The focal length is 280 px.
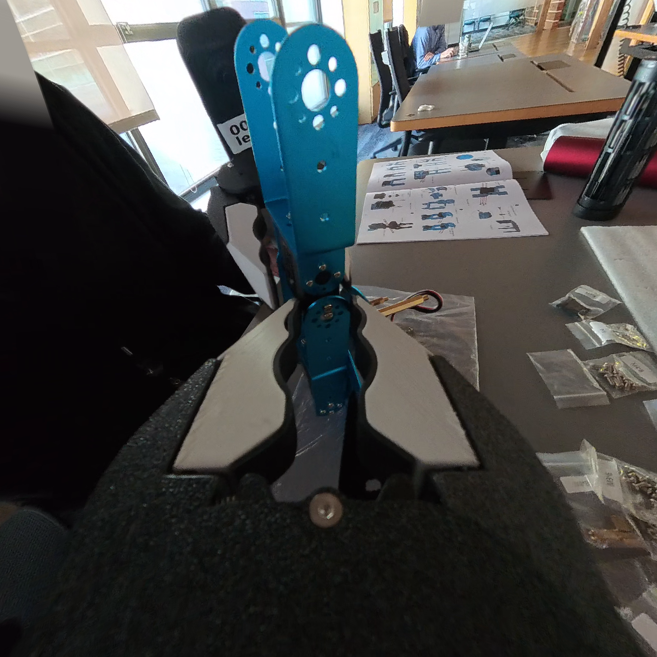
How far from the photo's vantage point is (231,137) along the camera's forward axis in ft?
0.746

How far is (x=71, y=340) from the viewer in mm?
297

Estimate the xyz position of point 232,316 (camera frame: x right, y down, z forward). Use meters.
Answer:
(-0.149, -0.018, 0.439)

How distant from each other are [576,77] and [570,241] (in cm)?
125.7

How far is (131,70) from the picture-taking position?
1.608 metres

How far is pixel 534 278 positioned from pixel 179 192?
251.5cm

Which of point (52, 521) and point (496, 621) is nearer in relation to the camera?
point (496, 621)

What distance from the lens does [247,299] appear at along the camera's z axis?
47.1cm

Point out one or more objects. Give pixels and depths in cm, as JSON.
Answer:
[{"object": "black bottle", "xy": [621, 144], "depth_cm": 36.7}, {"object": "open instruction booklet", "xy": [445, 195], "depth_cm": 55.4}, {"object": "red roll", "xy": [577, 158], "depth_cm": 50.8}]

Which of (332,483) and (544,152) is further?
(544,152)

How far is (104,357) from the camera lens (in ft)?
1.072

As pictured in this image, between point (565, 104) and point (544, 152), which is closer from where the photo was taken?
point (544, 152)

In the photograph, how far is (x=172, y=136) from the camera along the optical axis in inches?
80.66

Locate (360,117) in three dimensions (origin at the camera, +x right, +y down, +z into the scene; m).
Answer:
(0.485, -3.187, 4.305)

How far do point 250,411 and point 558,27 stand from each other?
7630 millimetres

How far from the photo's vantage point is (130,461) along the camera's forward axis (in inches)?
2.51

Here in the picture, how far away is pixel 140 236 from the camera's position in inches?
13.98

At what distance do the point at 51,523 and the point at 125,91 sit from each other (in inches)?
85.49
